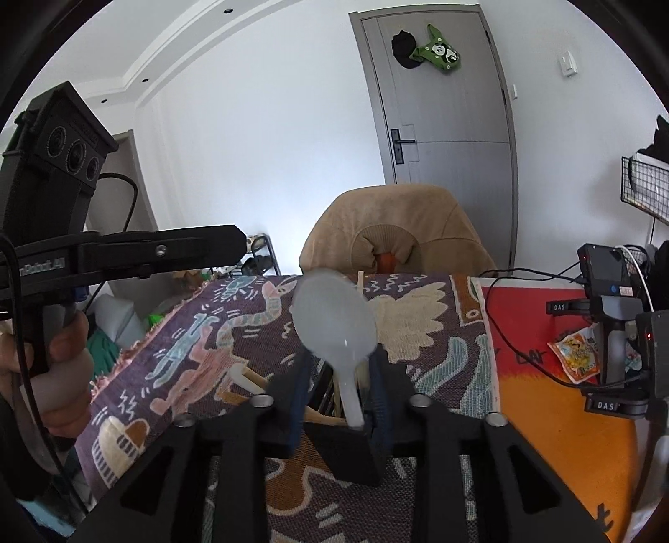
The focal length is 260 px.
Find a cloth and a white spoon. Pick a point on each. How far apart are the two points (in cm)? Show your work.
Cloth: pixel (419, 223), depth ≈ 63.0 cm
White spoon: pixel (333, 317), depth ≈ 11.3 cm
Difference across the image ≈ 27.7 cm
Depth difference = 63.0 − 11.3 = 51.7 cm
Straight-line distance = √(difference across the image² + depth difference²) = √(27.7² + 51.7²) = 58.7 cm
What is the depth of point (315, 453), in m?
0.235
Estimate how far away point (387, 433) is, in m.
0.068
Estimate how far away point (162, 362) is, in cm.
41.2
